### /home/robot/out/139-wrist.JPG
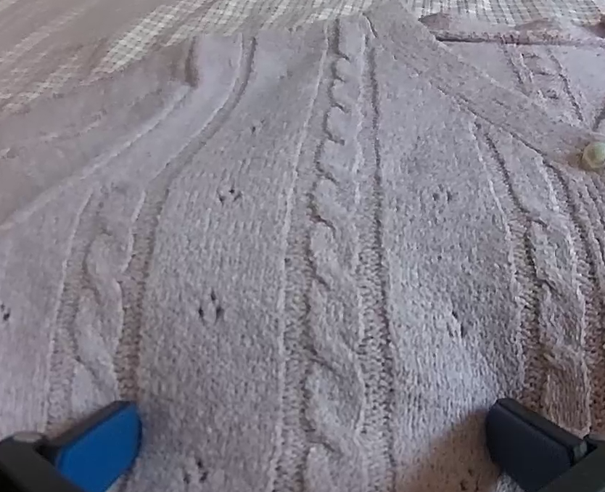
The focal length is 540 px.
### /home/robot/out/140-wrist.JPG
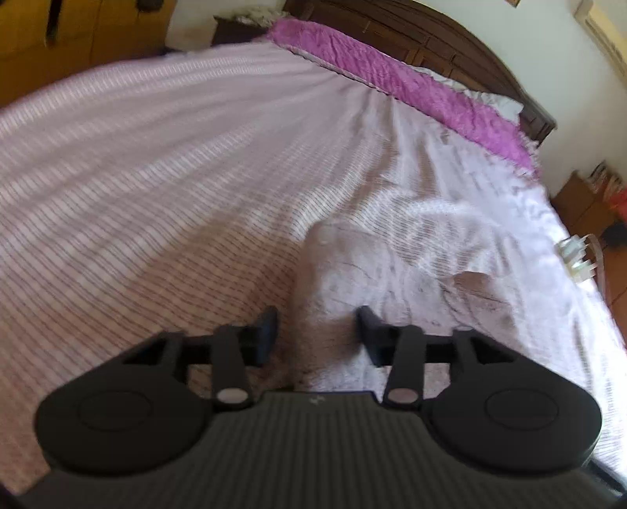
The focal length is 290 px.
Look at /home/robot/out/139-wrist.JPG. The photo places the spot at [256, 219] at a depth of 19 cm.
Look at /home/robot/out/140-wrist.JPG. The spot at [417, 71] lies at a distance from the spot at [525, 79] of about 105 cm.
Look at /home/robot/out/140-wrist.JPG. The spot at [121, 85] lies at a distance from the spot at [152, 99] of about 8 cm.
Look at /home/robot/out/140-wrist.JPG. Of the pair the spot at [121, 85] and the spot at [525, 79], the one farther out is the spot at [525, 79].
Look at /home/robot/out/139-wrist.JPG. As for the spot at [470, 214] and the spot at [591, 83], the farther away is the spot at [591, 83].
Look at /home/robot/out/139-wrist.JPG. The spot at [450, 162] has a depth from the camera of 21 cm.
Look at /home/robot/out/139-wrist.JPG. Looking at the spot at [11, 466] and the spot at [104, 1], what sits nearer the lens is the spot at [11, 466].
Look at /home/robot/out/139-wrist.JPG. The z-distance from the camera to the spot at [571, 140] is 21 cm.
